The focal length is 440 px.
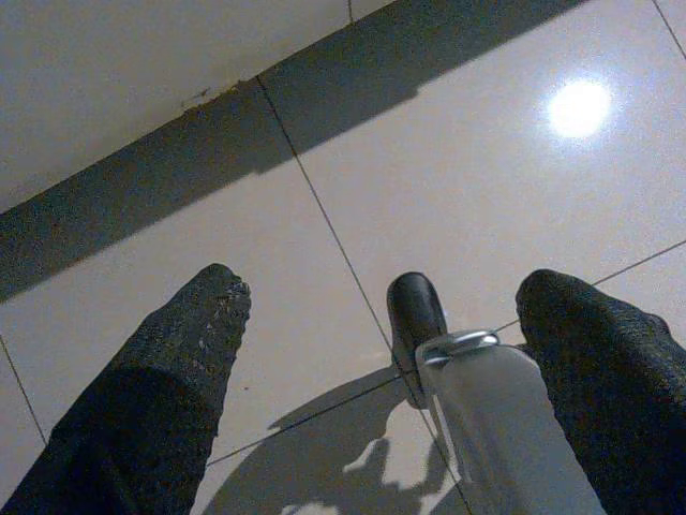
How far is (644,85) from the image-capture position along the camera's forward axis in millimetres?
616

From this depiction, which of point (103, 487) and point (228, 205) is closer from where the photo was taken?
point (103, 487)

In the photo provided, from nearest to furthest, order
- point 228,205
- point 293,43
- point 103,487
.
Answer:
point 103,487 < point 293,43 < point 228,205

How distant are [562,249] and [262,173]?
0.45 m

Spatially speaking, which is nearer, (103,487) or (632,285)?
(103,487)

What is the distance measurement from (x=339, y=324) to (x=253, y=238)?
17.9 cm

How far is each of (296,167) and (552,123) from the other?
375 mm

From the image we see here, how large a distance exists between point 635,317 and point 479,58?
64.6cm

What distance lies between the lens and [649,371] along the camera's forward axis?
64 mm

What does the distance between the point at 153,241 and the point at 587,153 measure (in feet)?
2.13

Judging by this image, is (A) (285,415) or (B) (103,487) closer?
(B) (103,487)

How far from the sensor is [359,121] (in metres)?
0.64

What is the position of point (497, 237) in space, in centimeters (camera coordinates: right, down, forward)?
(21.7, -2.8, 61.9)

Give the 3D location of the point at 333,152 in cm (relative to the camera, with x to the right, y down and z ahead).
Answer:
(-1.6, -15.3, 64.2)

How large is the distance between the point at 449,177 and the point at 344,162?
0.15 metres

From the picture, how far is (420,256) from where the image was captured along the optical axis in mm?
627

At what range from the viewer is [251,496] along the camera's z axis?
644 millimetres

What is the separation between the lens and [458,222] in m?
0.62

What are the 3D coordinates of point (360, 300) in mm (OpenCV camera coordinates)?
(23, 63, 633)

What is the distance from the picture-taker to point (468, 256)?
0.62 metres

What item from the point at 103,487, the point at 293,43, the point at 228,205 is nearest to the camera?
the point at 103,487

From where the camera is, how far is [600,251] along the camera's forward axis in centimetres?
61.1

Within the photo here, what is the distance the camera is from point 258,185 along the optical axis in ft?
2.14
